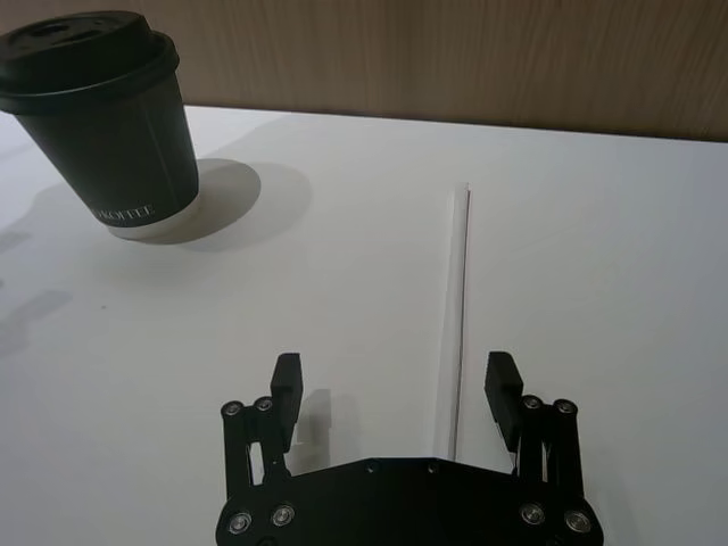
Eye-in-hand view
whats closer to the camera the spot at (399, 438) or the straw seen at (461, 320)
The spot at (399, 438).

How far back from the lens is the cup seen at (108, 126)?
21.4 centimeters.

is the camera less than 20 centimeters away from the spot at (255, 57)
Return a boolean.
False

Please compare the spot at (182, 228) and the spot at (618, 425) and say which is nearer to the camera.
The spot at (618, 425).

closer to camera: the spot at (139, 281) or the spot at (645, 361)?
The spot at (645, 361).

